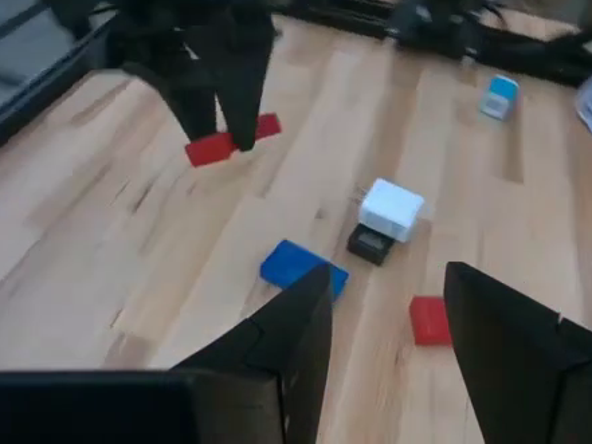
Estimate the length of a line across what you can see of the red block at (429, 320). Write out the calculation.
Actual span ≈ 3.7 cm
Endpoints: (426, 296), (433, 345)
Span in pixels = √((433 − 426)² + (345 − 296)²) = 49 px
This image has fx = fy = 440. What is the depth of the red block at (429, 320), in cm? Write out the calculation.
Distance = focal length × actual span / span in pixels = 440 × 3.7 / 49 = 33.2 cm
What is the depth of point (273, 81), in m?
0.515
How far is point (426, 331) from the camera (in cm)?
32.1
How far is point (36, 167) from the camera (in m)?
0.391
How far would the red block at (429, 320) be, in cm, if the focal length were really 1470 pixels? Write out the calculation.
Distance = focal length × actual span / span in pixels = 1470 × 3.7 / 49 = 111.0 cm
